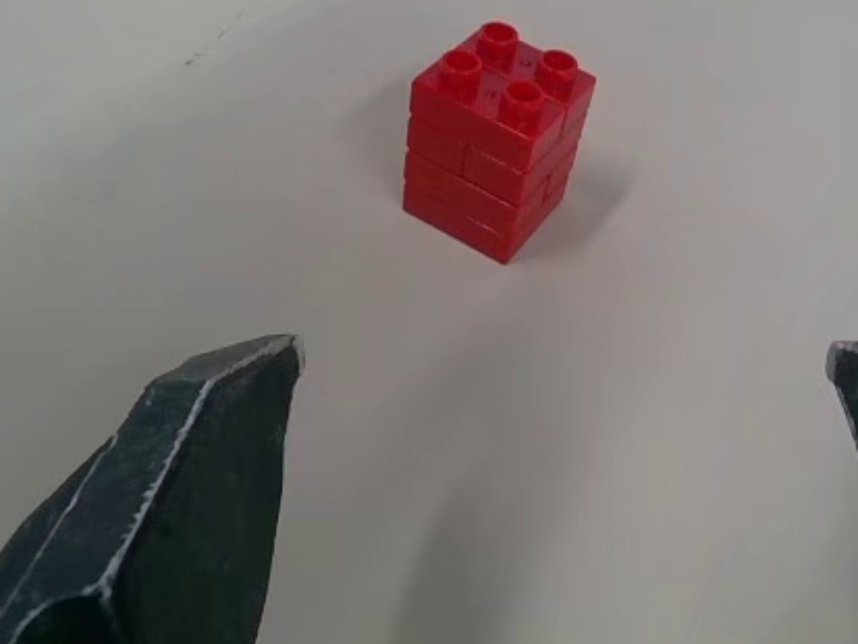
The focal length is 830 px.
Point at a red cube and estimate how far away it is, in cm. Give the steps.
Position in the image: (497, 138)
Edge pixels: (442, 229), (533, 47)
Size in pixels = √((533 − 442)² + (229 − 47)²) = 203 px
Real size ≈ 4.6 cm
Distance from the camera = focal length × real size ÷ size in pixels = 830 × 4.6 ÷ 203 = 18.8 cm
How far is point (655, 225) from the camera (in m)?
0.204
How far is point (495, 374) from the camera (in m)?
0.166
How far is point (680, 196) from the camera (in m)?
0.213
